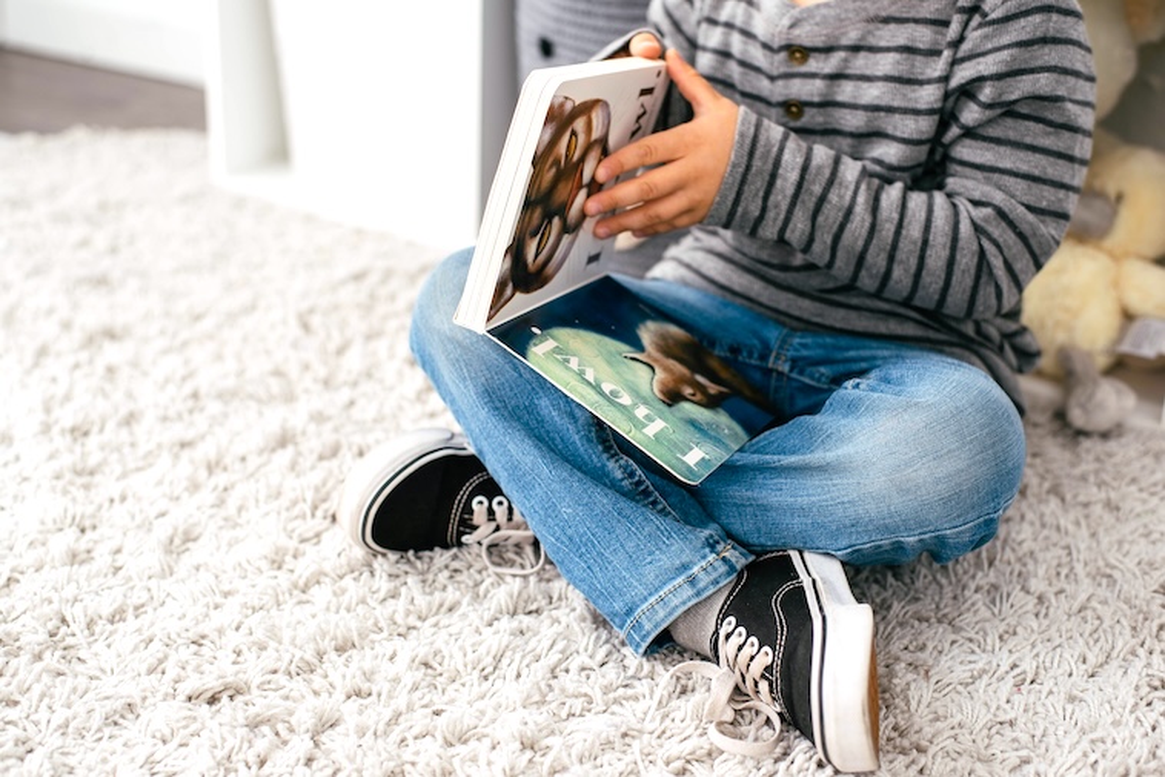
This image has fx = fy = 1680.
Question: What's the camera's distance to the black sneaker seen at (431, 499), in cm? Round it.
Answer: about 104 centimetres

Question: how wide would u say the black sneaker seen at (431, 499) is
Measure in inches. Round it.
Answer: about 3 inches

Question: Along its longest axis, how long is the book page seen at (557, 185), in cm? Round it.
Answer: about 17 centimetres

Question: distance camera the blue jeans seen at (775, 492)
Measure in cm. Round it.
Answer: about 98 centimetres

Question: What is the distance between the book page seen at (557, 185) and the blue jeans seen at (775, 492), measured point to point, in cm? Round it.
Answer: about 22 centimetres

